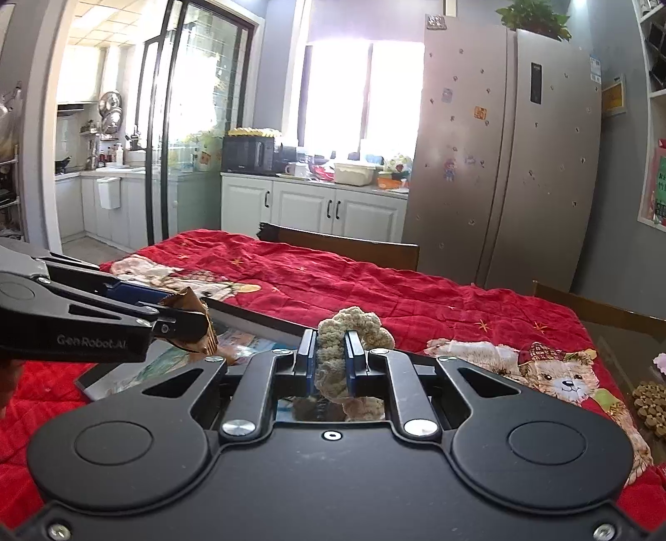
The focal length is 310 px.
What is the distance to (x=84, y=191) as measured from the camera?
8.720ft

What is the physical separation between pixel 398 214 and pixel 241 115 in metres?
1.54

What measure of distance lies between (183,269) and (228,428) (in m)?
0.55

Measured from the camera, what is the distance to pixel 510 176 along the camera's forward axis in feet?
3.85

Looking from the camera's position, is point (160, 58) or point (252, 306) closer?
point (252, 306)

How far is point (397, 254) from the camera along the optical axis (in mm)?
782

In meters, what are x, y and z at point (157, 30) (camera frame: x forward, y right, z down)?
(2.369, -1.984, -2.661)

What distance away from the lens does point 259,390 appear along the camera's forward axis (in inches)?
2.77

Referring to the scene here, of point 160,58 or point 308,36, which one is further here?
point 308,36

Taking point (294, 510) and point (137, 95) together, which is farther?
point (137, 95)

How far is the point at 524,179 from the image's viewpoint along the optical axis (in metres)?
1.15

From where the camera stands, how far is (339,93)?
84.22 inches

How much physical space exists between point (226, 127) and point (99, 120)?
2.25 meters

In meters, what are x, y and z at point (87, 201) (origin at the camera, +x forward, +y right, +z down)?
(2.671, -2.766, -0.691)

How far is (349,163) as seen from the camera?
1937 mm

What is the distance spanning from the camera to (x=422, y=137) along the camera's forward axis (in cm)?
126.9

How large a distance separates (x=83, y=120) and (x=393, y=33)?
3722mm
